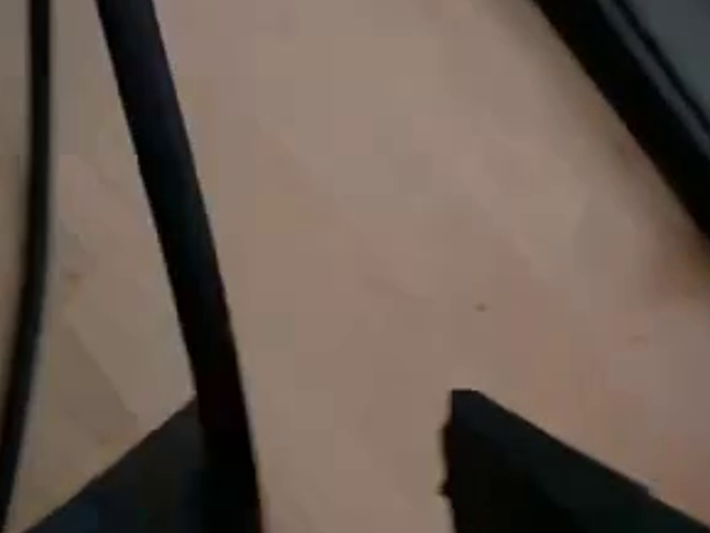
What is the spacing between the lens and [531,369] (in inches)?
9.78

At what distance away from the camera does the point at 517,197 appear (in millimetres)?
262

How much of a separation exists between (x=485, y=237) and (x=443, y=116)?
3.9 cm

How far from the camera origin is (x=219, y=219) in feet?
0.635

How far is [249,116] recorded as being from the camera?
205mm

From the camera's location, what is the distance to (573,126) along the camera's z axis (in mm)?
289

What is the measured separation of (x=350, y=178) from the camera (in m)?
0.222

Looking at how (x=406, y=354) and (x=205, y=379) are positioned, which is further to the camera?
(x=406, y=354)

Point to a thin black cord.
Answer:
(158, 210)

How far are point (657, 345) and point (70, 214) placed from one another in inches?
8.22

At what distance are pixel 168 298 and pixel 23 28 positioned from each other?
0.069 m

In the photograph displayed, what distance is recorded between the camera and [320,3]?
0.229 m

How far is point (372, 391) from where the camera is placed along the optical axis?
209 millimetres

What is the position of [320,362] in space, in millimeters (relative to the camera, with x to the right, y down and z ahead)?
(-9, 24, 202)

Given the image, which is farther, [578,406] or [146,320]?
[578,406]

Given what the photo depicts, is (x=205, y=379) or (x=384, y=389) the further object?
(x=384, y=389)

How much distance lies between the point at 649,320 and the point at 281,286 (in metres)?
0.152

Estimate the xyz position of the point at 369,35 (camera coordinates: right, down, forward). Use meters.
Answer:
(0.004, -0.068, 0.238)
